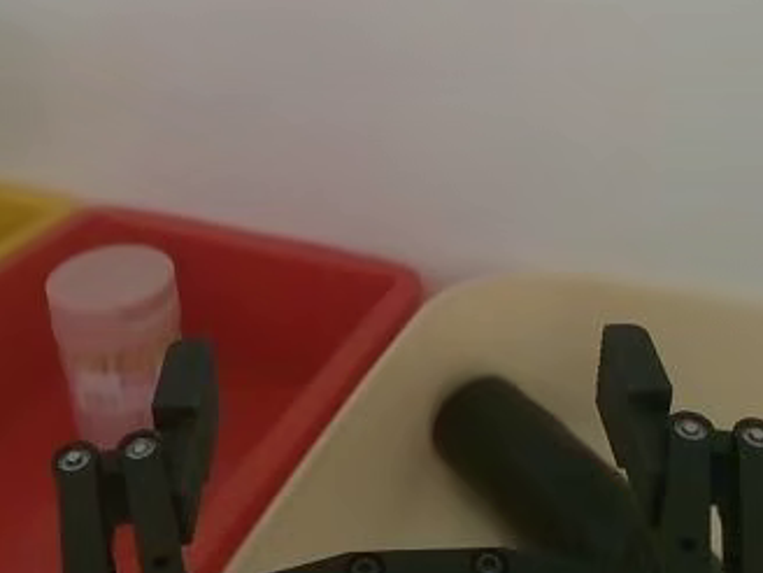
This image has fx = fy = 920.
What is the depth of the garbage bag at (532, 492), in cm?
32.0
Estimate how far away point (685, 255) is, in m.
0.346
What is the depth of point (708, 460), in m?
0.144
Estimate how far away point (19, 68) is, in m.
0.448
